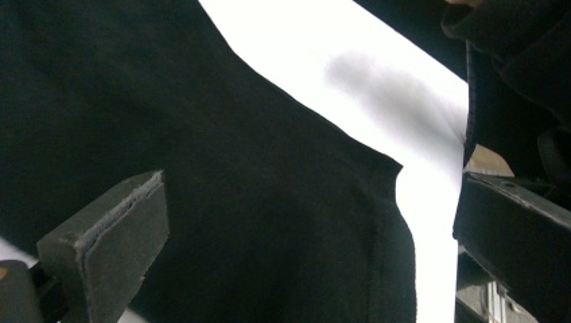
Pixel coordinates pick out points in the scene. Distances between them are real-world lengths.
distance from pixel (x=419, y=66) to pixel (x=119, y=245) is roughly 0.38 meters
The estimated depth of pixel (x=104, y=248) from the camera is 0.06 meters.
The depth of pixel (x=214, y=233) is 0.16 meters.
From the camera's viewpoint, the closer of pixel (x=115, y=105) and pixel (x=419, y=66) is pixel (x=115, y=105).
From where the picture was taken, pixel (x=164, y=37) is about 0.20 meters away.
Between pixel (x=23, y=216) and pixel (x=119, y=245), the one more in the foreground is pixel (x=119, y=245).
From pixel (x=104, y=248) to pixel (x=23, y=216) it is 0.09 meters.
